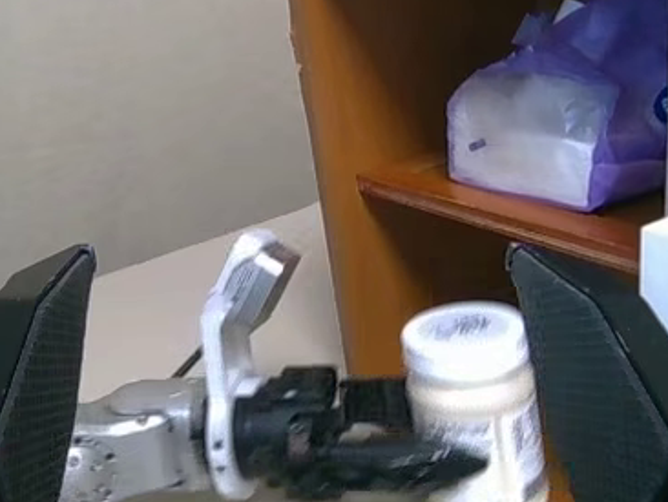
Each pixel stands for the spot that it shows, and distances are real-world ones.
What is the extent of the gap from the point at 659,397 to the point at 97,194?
84.6cm

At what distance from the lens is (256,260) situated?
1.082 feet

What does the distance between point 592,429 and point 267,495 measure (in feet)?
1.13

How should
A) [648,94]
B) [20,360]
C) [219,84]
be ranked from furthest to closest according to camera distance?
1. [219,84]
2. [648,94]
3. [20,360]

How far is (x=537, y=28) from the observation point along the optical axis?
0.32 metres

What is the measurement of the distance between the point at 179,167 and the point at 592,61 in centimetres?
66.4

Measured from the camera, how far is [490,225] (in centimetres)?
32.0

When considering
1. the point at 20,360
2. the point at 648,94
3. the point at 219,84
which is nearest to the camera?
the point at 20,360

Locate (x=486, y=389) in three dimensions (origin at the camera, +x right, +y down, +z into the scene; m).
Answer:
(0.064, 0.059, 0.318)

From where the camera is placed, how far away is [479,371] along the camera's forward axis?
316 millimetres

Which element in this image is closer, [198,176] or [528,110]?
[528,110]

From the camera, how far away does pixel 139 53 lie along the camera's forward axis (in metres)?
0.84

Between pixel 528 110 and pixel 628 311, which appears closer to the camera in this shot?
pixel 628 311

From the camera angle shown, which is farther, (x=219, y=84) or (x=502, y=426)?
(x=219, y=84)

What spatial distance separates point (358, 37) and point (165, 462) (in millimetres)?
235

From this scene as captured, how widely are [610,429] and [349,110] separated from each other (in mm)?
303

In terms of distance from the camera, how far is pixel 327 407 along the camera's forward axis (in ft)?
1.11

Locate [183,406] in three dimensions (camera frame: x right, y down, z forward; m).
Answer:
(-0.075, 0.077, 0.352)

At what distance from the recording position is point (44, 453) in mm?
80

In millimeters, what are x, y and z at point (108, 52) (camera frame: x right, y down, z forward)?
(-267, -237, 817)

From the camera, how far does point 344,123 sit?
1.221 ft

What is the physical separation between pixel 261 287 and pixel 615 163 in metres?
0.16

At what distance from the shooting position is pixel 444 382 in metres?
0.32
